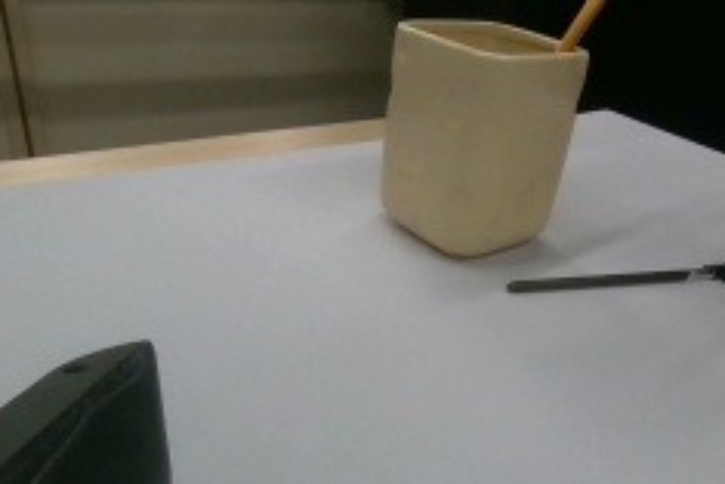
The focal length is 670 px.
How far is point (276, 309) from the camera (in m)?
0.31
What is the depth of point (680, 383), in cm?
29.9
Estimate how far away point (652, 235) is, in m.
0.43
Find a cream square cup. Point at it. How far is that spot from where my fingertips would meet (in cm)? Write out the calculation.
Where the fingertips would meet: pixel (474, 365), depth ≈ 11.4 cm
Cream square cup: pixel (485, 84), depth ≈ 31.6 cm
Ahead = object depth - fingertip depth = 31.6 - 11.4 = 20.2 cm
Right of the fingertips ≈ 2.3 cm
Down from the fingertips ≈ -11.9 cm
Straight-line distance = sqrt(ahead^2 + right^2 + down^2) = sqrt(20.2^2 + 2.3^2 + (-11.9)^2) = 23.6 cm
